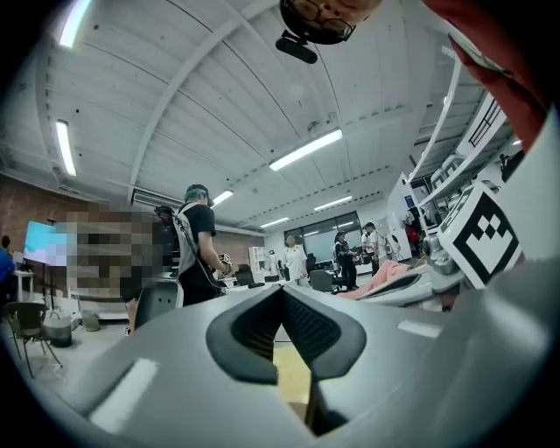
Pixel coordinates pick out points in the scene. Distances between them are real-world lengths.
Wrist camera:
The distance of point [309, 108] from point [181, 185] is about 9.3 ft.
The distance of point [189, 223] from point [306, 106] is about 6.5 ft.
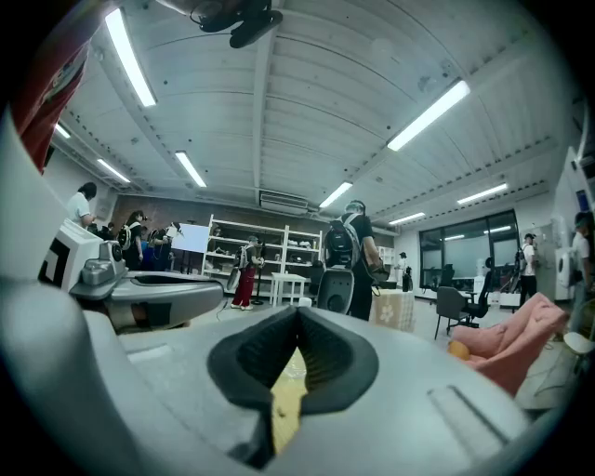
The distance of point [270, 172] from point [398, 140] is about 7.9 ft.
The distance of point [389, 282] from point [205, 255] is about 12.7 ft.
